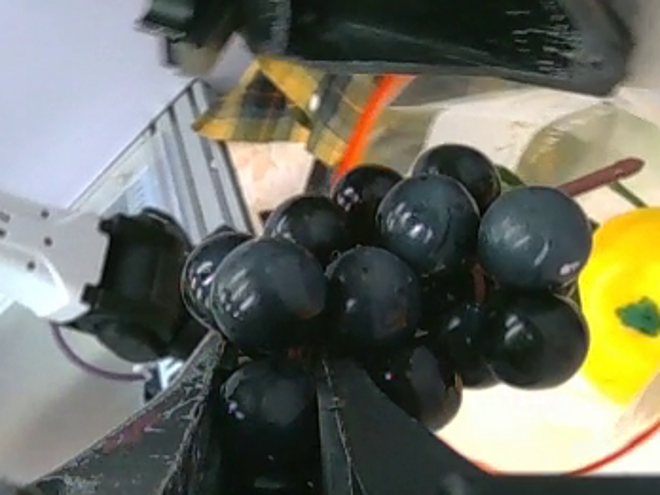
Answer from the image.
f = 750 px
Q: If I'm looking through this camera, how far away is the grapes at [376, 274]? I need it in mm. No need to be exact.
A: 126
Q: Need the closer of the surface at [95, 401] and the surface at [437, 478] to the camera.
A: surface at [437, 478]
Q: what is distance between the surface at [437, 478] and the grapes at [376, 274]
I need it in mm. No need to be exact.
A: 53
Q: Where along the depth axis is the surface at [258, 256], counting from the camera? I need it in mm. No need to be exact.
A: 118
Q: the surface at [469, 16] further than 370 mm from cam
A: no
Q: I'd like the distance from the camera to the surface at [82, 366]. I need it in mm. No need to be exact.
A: 700
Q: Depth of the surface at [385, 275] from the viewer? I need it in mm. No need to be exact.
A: 126
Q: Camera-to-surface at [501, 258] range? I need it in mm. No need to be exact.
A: 128
